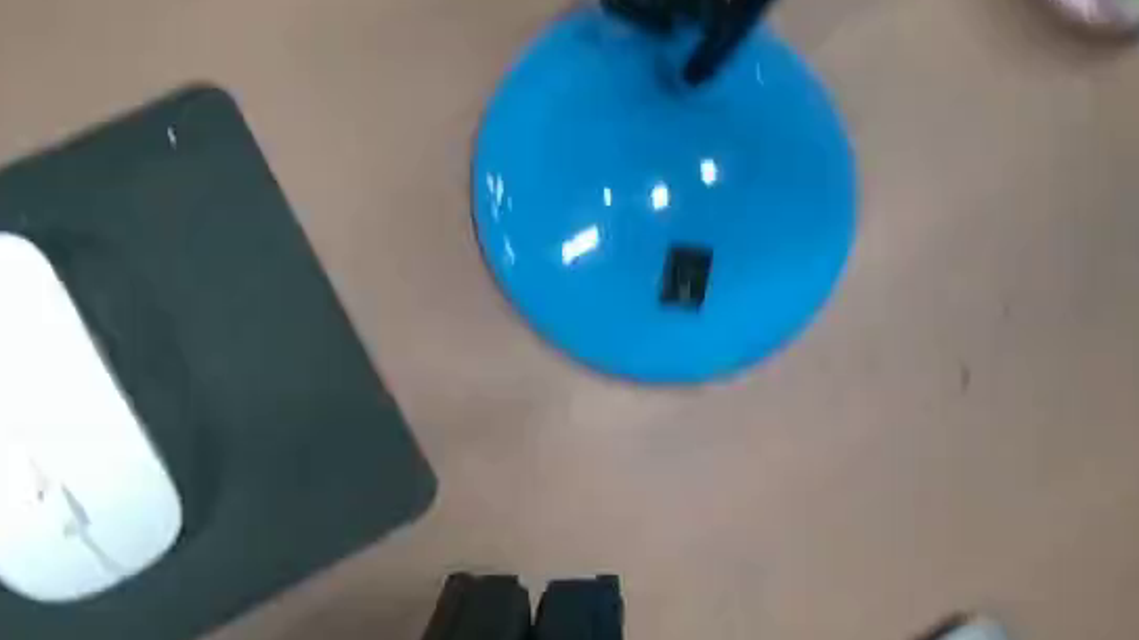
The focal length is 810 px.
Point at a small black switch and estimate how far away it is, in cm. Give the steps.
Location: (684, 275)
Opposite edges: (680, 307), (691, 246)
Span in pixels = √((691 - 680)² + (307 - 246)²) = 62 px
Physical span ≈ 2.0 cm
Depth = focal length · physical span / span in pixels = 810 · 2.0 / 62 = 26.1 cm
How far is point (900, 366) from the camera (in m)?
0.30
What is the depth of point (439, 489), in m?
0.28
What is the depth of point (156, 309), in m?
0.26
